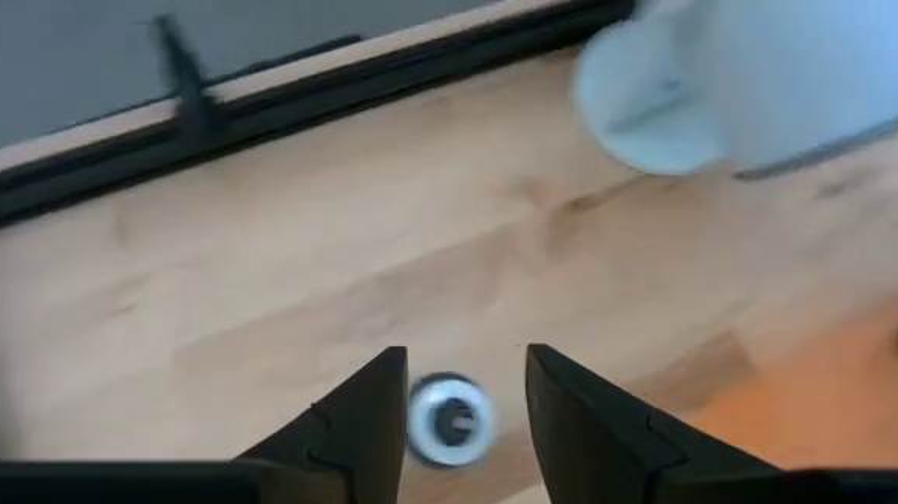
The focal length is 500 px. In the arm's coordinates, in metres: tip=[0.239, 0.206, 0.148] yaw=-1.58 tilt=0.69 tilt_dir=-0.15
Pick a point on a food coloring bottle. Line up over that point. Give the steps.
Food coloring bottle: pixel (447, 421)
Where the gripper would land: (437, 399)
Error right in the image ~ 0.003 m
Error up in the image ~ -0.007 m
Image right, in the arm's axes = (cos(yaw), sin(yaw)) = (cos(-1.58), sin(-1.58)) = (-0.009, -1.000)
Image up, in the arm's axes = (-sin(yaw), cos(yaw)) = (1.000, -0.009)
Move = error right * image right + error up * image up = 0.003 * (-0.009, -1.000) + (-0.007) * (1.000, -0.009) = (-0.007, -0.003) m
New position = tip + move = (0.239, 0.206) + (-0.007, -0.003) = (0.232, 0.203) m
Length of the move = sqrt((-0.007)**2 + (-0.003)**2) = 0.008 m
Lined up to begin with (within 0.02 m)? 0.008 < 0.02, so yes
